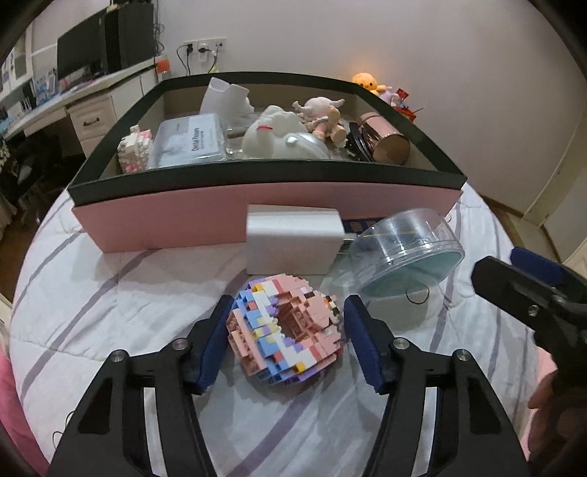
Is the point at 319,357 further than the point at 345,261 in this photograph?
No

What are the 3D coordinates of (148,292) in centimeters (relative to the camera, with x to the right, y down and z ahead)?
(-8.1, 3.0, 11.1)

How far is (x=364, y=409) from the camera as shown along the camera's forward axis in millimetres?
87

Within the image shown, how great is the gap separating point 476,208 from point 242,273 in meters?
0.284

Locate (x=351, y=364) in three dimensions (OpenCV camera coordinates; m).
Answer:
(0.033, 0.065, 0.103)

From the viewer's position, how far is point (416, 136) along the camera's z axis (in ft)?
0.598

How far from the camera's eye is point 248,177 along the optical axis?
10.5 cm

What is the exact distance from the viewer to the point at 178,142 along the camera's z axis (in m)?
0.147

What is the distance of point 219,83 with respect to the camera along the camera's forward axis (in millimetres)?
198

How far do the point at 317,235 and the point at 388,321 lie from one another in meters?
0.069

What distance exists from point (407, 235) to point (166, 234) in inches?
5.40

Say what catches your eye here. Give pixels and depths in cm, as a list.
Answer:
- pink box [165,219]: 11.3 cm

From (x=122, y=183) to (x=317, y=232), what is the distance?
104 millimetres

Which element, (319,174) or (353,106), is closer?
(319,174)

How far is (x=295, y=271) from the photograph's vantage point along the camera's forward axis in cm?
13.0

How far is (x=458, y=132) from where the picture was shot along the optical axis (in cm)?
114.3

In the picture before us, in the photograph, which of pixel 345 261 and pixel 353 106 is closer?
pixel 345 261

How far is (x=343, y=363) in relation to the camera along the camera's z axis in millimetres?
104
